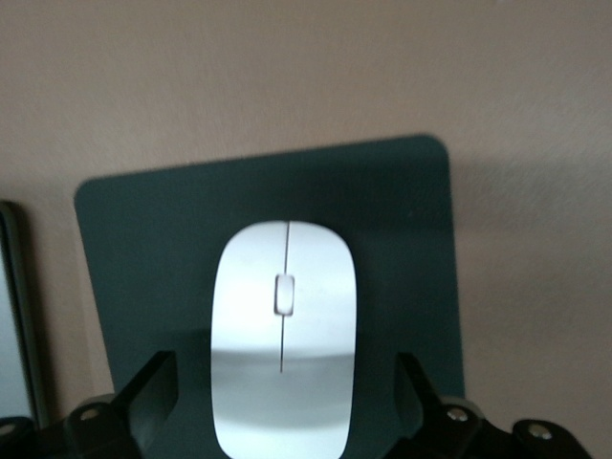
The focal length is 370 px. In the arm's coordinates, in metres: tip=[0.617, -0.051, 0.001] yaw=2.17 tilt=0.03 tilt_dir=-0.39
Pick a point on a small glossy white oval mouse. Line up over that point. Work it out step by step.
Small glossy white oval mouse: at (283, 334)
Spot straight below the gripper: (285, 373)
Error right in the image ≈ 0.002 m
Error up in the image ≈ 0.024 m
Image right, in the arm's axes = (cos(yaw), sin(yaw)) = (cos(2.17), sin(2.17)) = (-0.564, 0.826)
Image up, in the arm's axes = (-sin(yaw), cos(yaw)) = (-0.826, -0.564)
Move = error right * image right + error up * image up = 0.002 * (-0.564, 0.826) + 0.024 * (-0.826, -0.564) = (-0.021, -0.012) m
New position = tip + move = (0.617, -0.051) + (-0.021, -0.012) = (0.596, -0.063) m
Distance to move = sqrt((-0.021)^2 + (-0.012)^2) = 0.024 m
Already lined up (within 0.02 m)? 0.024 >= 0.02, so no
